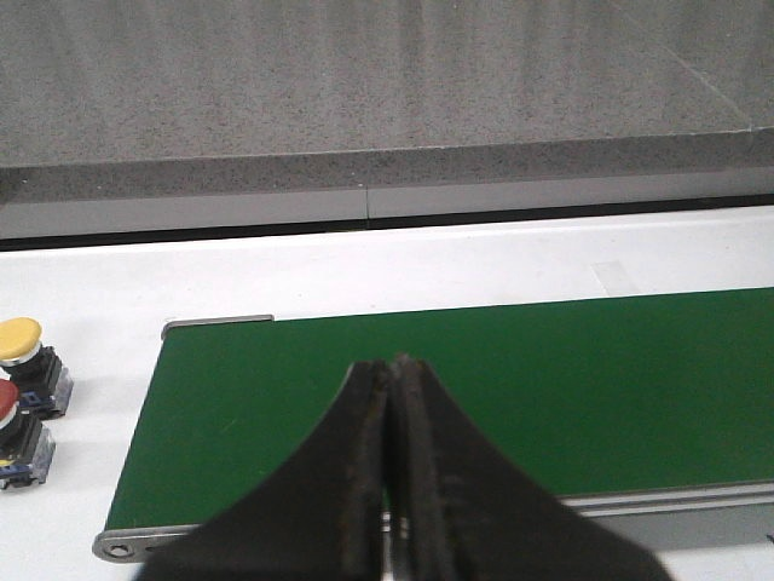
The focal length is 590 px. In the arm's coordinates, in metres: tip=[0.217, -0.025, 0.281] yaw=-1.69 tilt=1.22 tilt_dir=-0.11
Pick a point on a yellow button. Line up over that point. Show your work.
Yellow button: pixel (19, 333)
Going straight down, the gripper lands: below the image
Gap right in the image ≈ -0.251 m
Gap up in the image ≈ 0.220 m
Image right, in the arm's axes = (cos(yaw), sin(yaw)) = (cos(-1.69), sin(-1.69)) = (-0.119, -0.993)
Image up, in the arm's axes = (-sin(yaw), cos(yaw)) = (0.993, -0.119)
Move = gap right × image right + gap up × image up = -0.251 × (-0.119, -0.993) + 0.220 × (0.993, -0.119) = (0.248, 0.223) m
New position = tip + move = (0.217, -0.025) + (0.248, 0.223) = (0.465, 0.198) m
Length of the move = √(0.248² + 0.223²) = 0.334 m
Lined up before moving (within 0.02 m)? 0.334 ≥ 0.02, so no
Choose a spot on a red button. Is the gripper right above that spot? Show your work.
Red button: pixel (9, 392)
Going straight down, the gripper lands: below the image
Gap right in the image ≈ -0.234 m
Gap up in the image ≈ 0.169 m
Image right, in the arm's axes = (cos(yaw), sin(yaw)) = (cos(-1.69), sin(-1.69)) = (-0.119, -0.993)
Image up, in the arm's axes = (-sin(yaw), cos(yaw)) = (0.993, -0.119)
Move = gap right × image right + gap up × image up = -0.234 × (-0.119, -0.993) + 0.169 × (0.993, -0.119) = (0.196, 0.212) m
New position = tip + move = (0.217, -0.025) + (0.196, 0.212) = (0.413, 0.187) m
Length of the move = √(0.196² + 0.212²) = 0.289 m
Lined up (within 0.02 m)? 0.289 ≥ 0.02, so no
